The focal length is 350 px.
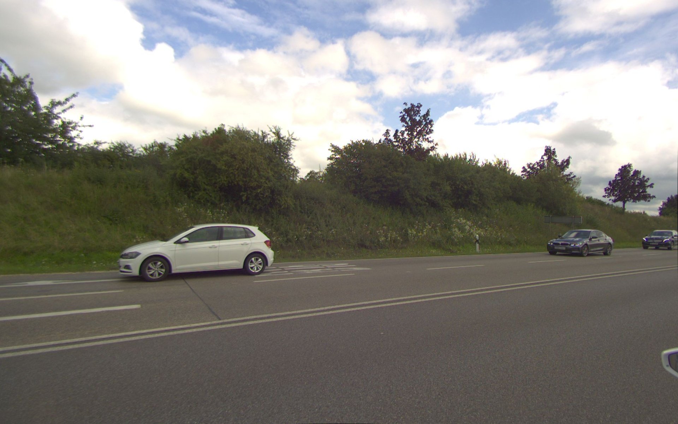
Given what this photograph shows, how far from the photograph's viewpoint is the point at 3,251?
38.9 ft

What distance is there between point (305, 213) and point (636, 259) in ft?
52.2

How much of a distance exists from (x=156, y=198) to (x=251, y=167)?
4569 mm

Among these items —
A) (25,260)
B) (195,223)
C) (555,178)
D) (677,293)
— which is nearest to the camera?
(677,293)

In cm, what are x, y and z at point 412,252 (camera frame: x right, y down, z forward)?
(360, 185, 1748)

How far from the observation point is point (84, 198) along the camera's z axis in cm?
1534

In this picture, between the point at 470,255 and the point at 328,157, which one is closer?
the point at 470,255

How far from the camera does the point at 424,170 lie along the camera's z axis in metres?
26.4

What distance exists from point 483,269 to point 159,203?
14305mm

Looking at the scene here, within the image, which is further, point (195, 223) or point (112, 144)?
point (112, 144)

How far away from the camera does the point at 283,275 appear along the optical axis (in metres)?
9.30

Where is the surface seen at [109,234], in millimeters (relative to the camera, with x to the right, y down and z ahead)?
(-9225, 755, 13806)

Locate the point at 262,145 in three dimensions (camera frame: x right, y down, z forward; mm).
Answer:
(-4151, -3458, 18196)

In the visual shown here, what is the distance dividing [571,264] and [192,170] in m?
17.3

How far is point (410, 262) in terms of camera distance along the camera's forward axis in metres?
12.8

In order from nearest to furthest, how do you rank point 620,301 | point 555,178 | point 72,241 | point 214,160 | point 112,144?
point 620,301 < point 72,241 < point 214,160 < point 112,144 < point 555,178

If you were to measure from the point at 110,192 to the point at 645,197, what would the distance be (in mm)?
59402

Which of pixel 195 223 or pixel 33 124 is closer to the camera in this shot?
pixel 195 223

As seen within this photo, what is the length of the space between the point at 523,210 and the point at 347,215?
63.5 feet

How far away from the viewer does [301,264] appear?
469 inches

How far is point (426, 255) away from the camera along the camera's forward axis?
1592 cm

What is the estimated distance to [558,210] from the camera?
1376 inches

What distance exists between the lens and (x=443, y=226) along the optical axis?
24286mm
